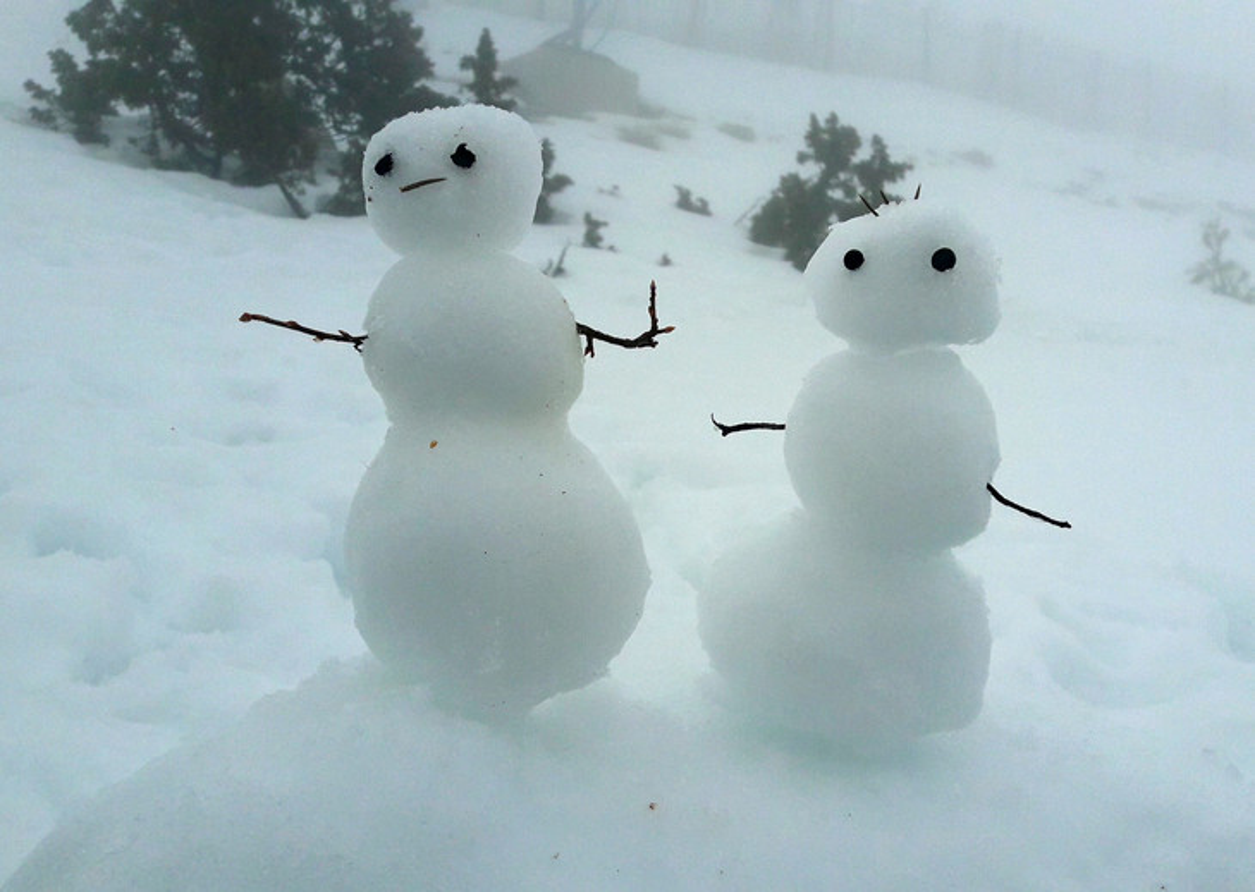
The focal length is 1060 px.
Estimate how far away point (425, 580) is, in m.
0.473
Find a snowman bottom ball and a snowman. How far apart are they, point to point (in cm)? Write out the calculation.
Snowman bottom ball: pixel (494, 566), depth ≈ 47.1 cm
Snowman: pixel (480, 435), depth ≈ 49.0 cm
Difference in the image plane ≈ 5.9 cm
Depth difference = 49.0 − 47.1 = 1.9 cm
Total distance = √(difference in the image plane² + depth difference²) = √(5.9² + 1.9²) = 6.2 cm
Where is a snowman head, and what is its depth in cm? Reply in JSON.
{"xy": [905, 279], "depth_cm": 49.5}
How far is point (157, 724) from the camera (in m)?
0.658
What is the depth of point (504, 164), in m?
0.496
